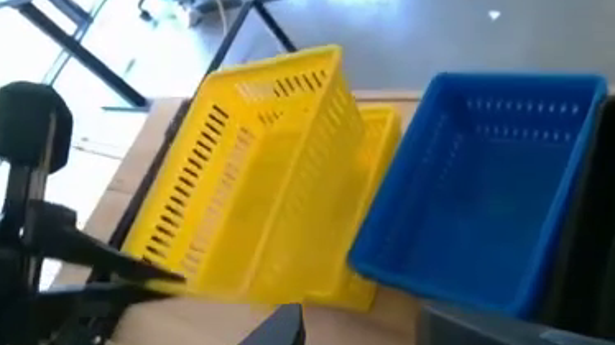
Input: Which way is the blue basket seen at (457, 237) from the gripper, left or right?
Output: Hmm, right.
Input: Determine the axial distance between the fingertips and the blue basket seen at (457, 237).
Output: 27.0 cm ahead.
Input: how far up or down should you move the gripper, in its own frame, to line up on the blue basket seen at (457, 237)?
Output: Move 8.4 cm down.
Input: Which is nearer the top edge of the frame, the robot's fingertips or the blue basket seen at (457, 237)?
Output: The blue basket seen at (457, 237) is nearer the top of the frame than the robot's fingertips.
